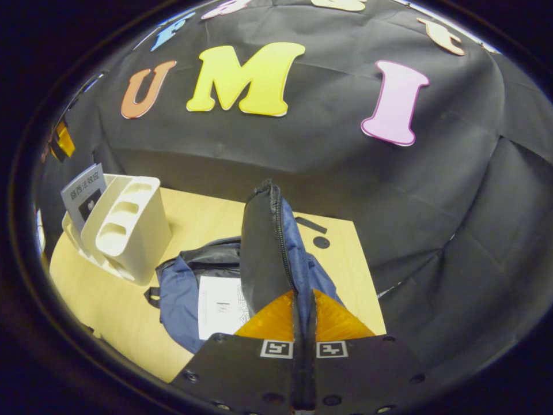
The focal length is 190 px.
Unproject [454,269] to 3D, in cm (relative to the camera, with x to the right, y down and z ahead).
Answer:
(68.1, 25.5, 45.2)

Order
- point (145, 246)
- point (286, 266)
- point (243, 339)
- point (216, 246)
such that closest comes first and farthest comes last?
point (243, 339) < point (286, 266) < point (145, 246) < point (216, 246)

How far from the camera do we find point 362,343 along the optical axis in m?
0.055

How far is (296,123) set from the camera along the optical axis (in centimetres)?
51.3

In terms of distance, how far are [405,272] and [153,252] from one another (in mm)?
990

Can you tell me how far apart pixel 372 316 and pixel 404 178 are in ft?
1.620

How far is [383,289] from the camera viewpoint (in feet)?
2.674

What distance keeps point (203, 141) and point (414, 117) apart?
0.686 meters

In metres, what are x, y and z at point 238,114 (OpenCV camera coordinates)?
(-0.132, -0.342, 0.541)

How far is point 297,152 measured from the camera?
0.562m

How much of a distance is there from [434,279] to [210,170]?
1039 millimetres

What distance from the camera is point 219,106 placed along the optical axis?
21.13 inches

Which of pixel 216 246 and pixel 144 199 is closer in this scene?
pixel 144 199

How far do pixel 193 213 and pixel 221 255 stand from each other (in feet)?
0.950

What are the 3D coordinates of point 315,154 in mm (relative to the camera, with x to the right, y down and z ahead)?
(116, -187, 551)

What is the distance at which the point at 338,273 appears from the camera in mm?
493

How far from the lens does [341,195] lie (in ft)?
2.111

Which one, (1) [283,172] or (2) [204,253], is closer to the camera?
(2) [204,253]

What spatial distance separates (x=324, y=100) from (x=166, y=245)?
2.150ft

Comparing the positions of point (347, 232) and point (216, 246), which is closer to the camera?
point (216, 246)

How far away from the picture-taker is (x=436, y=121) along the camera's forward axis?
0.371m

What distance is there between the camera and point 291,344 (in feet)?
0.205

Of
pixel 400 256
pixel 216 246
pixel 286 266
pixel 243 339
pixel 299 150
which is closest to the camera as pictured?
pixel 243 339
